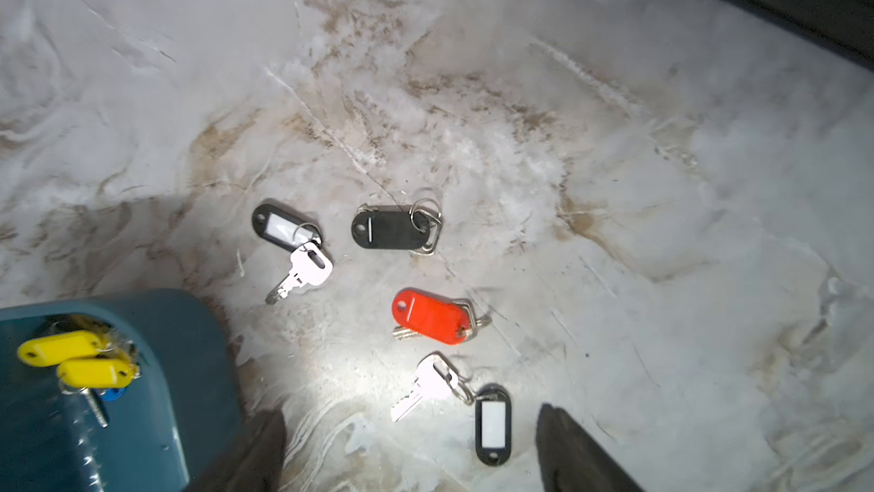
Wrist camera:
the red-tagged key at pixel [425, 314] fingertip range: 0.13 meters
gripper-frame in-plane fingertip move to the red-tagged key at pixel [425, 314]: right: 0.01 meters; down: 0.06 meters
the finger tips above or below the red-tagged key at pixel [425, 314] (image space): below
